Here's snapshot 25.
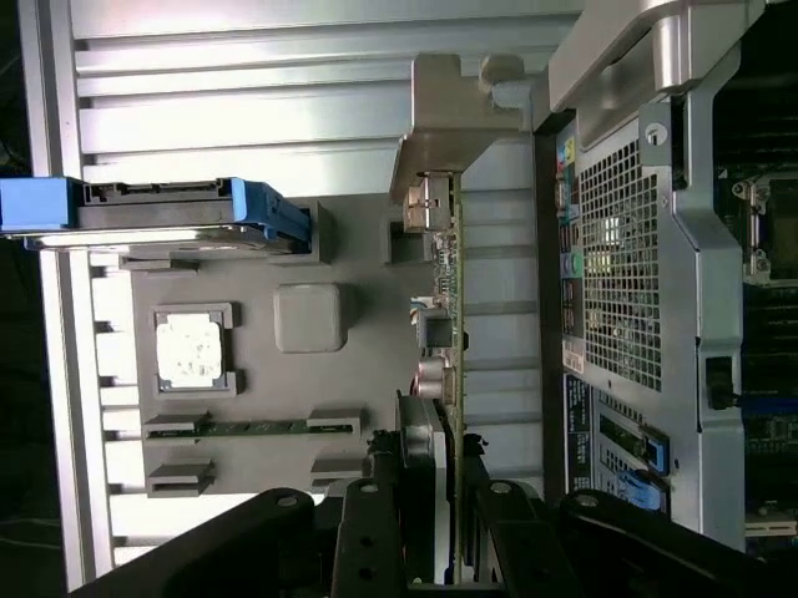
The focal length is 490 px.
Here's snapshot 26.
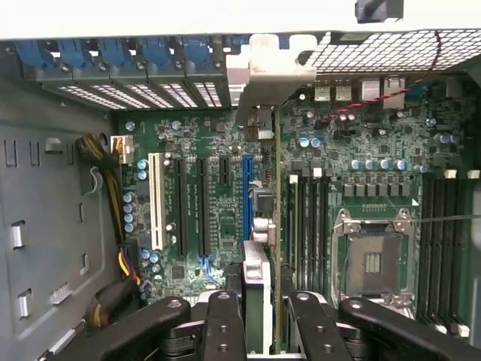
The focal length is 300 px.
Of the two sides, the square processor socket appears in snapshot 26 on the right.
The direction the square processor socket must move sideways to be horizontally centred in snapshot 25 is right.
